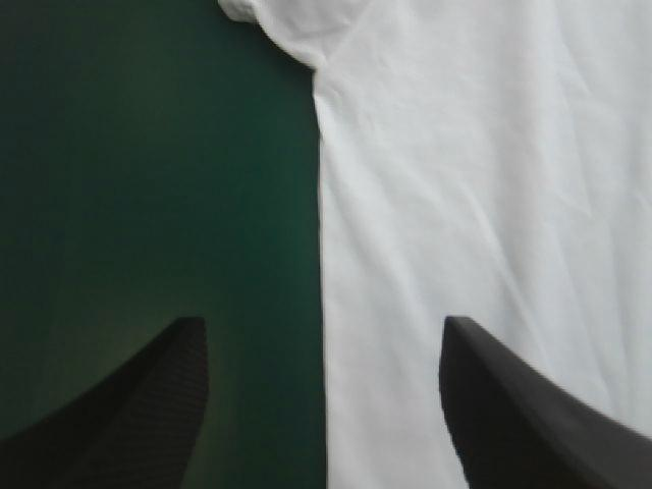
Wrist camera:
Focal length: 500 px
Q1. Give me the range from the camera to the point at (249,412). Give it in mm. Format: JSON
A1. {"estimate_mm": 227}

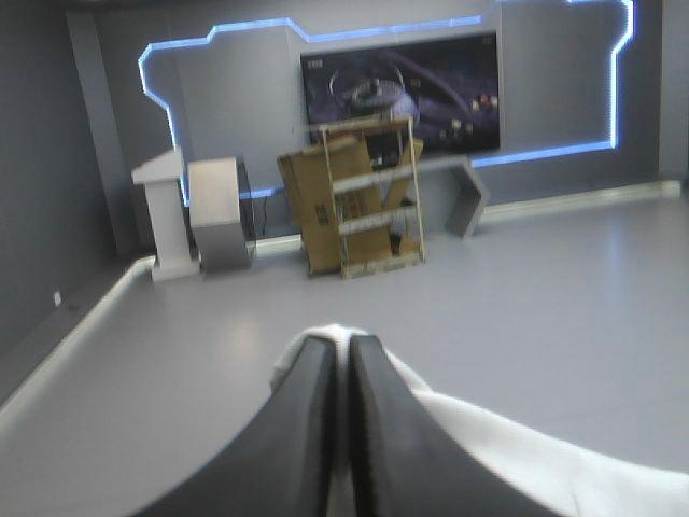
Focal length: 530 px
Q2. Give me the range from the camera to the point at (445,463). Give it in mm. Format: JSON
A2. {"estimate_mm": 71}

